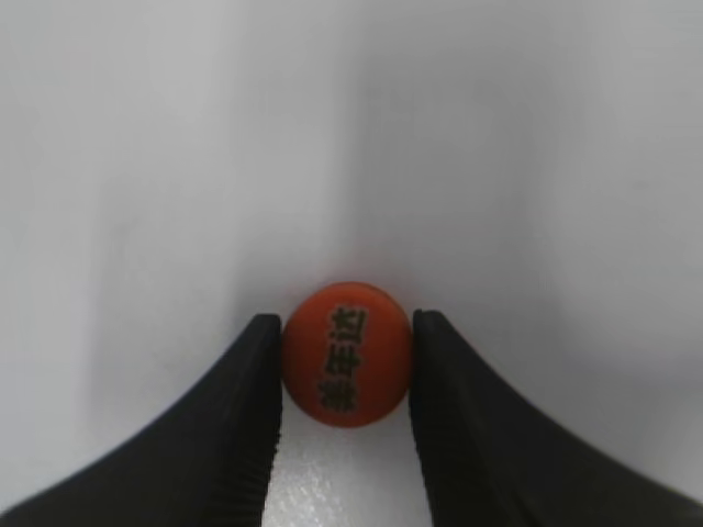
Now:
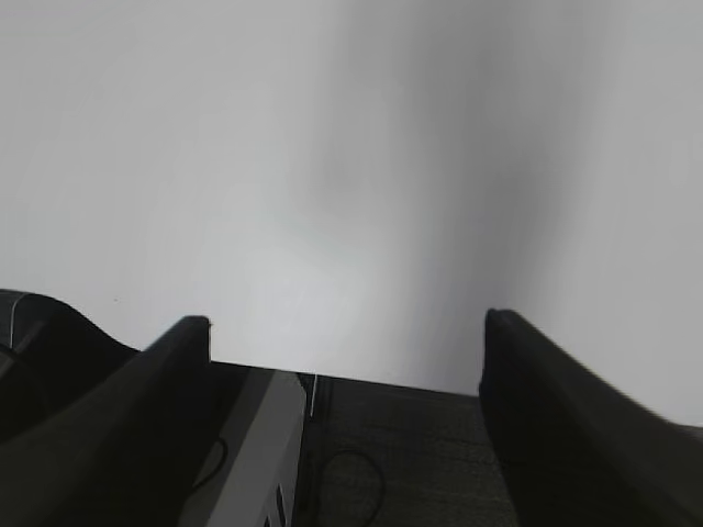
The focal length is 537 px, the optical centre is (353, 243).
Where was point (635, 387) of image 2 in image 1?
out of view
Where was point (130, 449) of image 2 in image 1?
on the gripper
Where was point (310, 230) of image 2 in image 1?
out of view
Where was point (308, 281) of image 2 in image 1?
out of view
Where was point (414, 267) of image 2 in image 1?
out of view
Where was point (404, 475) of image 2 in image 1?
out of view
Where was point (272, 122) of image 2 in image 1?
out of view
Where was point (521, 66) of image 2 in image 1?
out of view
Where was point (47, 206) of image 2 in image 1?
out of view
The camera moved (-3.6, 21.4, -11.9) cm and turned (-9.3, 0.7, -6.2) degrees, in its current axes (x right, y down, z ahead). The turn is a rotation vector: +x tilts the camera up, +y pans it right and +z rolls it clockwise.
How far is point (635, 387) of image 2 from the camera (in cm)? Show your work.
Same point in image 1: out of view, so can't triangulate
Estimated depth ≈ 28.4 cm
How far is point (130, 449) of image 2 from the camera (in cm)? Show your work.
Same point in image 1: it moves with the camera, so can't triangulate
Estimated depth ≈ 7.9 cm
